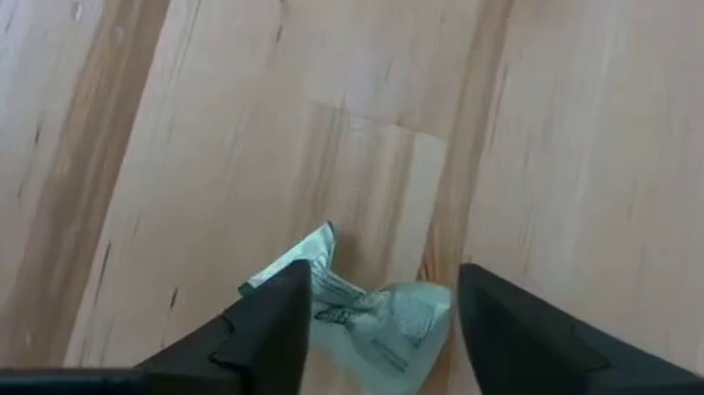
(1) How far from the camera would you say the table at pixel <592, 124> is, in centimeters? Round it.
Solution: 14cm
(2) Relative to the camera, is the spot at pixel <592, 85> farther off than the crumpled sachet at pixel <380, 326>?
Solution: Yes
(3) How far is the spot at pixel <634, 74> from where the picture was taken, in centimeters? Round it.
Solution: 15cm
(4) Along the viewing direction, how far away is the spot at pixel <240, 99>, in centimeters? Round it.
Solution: 13cm
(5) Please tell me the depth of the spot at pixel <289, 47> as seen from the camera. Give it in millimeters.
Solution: 135mm
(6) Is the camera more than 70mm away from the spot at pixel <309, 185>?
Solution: Yes
